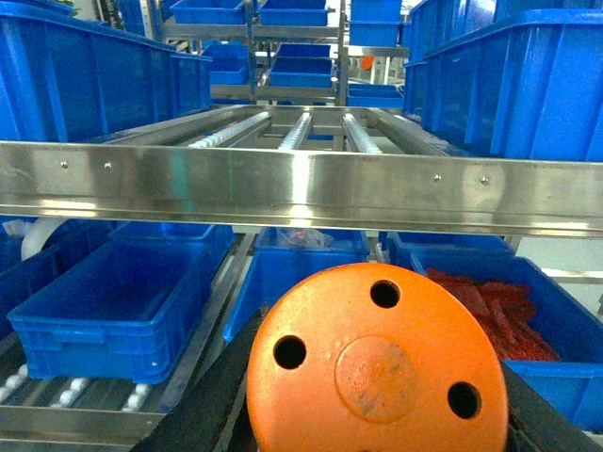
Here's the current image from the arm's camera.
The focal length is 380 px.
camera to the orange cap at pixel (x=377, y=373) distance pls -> 2.5 inches
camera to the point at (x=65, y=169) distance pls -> 18.7 inches
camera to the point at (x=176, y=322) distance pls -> 35.2 inches
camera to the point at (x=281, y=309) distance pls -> 2.8 inches
